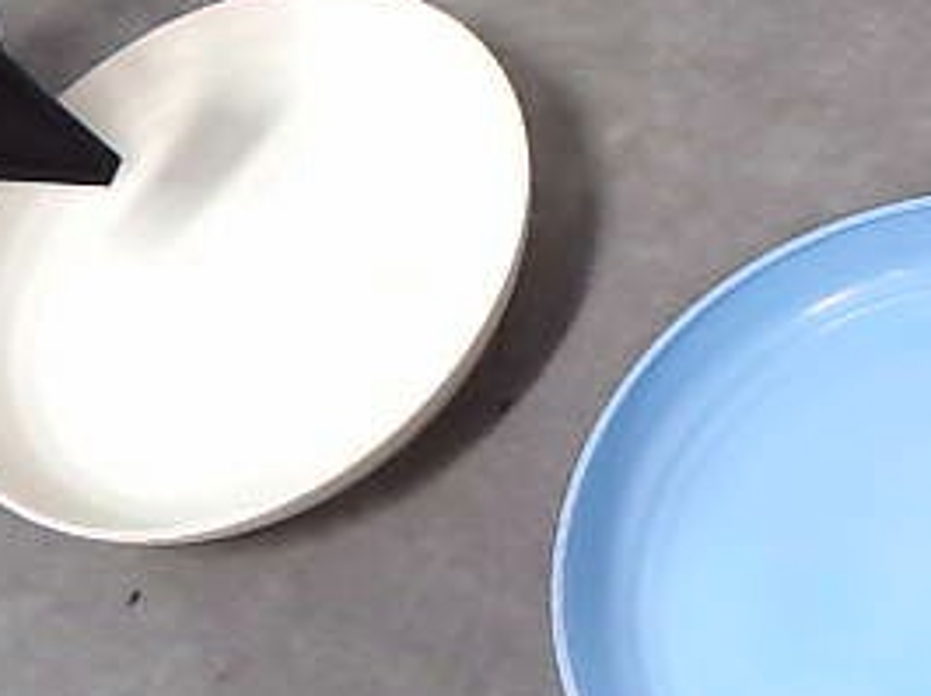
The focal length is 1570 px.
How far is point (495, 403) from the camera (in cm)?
45.4
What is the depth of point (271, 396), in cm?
47.1
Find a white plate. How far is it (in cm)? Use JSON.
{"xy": [187, 348], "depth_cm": 49.0}
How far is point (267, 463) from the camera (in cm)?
45.9
